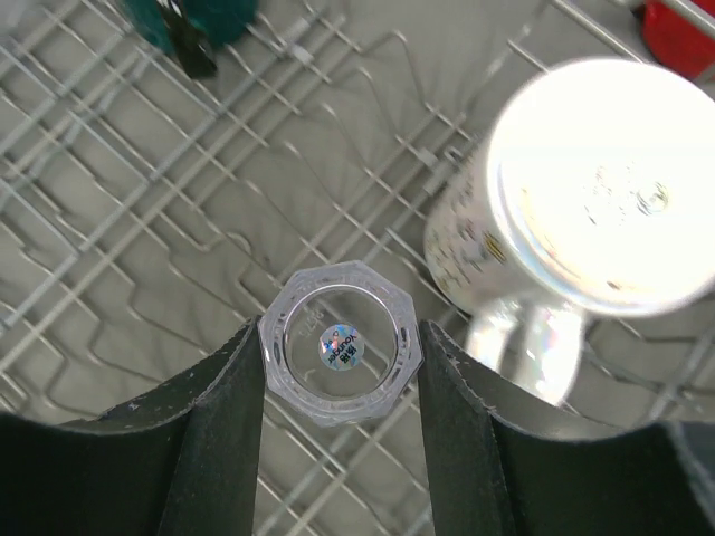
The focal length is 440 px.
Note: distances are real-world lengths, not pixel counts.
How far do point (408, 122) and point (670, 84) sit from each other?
6.03 inches

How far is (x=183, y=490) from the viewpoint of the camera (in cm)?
7.1

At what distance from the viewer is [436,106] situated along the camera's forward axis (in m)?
0.28

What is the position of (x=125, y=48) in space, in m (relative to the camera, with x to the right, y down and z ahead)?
(-0.151, -0.145, 0.282)

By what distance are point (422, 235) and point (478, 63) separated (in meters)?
0.12

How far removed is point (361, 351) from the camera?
0.13 m

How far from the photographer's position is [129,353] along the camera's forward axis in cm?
25.5

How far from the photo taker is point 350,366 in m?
0.13

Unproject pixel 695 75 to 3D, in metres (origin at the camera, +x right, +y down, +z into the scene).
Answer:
(0.212, -0.123, 0.271)

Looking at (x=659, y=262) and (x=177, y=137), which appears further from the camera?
(x=177, y=137)

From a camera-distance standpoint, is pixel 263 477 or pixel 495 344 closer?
pixel 495 344

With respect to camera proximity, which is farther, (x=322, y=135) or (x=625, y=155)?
(x=322, y=135)

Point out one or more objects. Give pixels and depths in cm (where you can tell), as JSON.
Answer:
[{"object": "patterned mug", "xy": [581, 201], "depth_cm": 13.5}, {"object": "clear glass mug", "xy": [341, 343]}]

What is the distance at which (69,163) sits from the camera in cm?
27.2

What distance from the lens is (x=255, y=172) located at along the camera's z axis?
27.0 cm

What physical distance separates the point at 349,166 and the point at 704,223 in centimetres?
18.3

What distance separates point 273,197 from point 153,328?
0.346 ft

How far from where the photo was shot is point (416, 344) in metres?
0.13
